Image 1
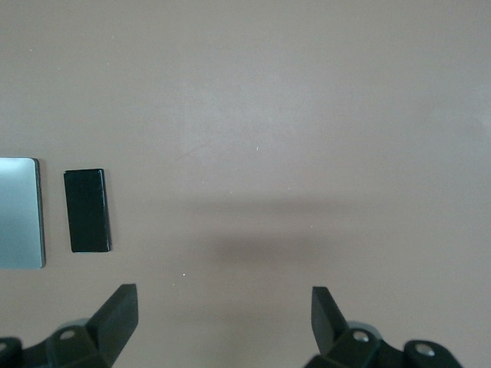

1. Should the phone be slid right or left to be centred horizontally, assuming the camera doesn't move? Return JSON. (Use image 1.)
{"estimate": "right"}
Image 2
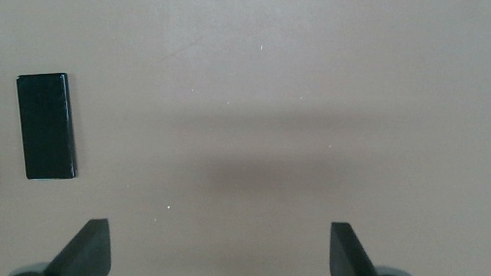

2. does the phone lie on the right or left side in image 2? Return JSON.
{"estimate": "left"}
